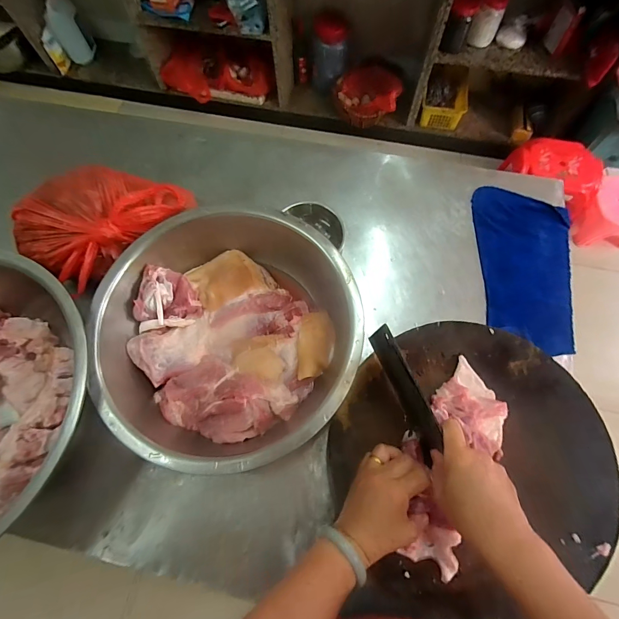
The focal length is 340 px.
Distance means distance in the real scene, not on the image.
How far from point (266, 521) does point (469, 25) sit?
6.063 ft

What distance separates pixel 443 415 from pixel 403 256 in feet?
0.978

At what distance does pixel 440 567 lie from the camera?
42.2cm

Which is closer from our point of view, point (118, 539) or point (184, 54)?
point (118, 539)

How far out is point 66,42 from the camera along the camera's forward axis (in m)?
1.918

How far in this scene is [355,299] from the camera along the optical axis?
48.7 centimetres

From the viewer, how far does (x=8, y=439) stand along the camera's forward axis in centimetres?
43.9

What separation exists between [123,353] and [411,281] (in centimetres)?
48.8

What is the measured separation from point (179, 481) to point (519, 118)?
220.4 centimetres

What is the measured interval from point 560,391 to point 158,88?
2332 millimetres

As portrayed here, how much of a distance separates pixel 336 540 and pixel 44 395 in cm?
43.6

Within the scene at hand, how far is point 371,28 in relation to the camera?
1.612 meters

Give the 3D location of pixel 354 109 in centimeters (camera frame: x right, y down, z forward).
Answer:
(22.0, -97.6, 166.4)

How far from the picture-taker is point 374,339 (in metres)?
0.500

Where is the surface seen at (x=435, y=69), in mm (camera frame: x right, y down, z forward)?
(640, -1217, 1723)

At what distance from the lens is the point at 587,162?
1.566 m

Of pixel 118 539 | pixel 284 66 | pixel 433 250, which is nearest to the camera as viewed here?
pixel 118 539

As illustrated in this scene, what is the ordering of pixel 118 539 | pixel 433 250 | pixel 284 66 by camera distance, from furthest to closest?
pixel 284 66 → pixel 433 250 → pixel 118 539

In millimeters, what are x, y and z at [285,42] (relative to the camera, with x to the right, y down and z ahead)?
(-115, -1268, 1615)

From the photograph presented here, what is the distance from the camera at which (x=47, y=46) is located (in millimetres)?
1893

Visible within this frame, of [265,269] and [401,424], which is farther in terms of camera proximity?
[265,269]

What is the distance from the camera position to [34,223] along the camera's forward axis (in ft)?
1.707

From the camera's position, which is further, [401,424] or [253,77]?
[253,77]
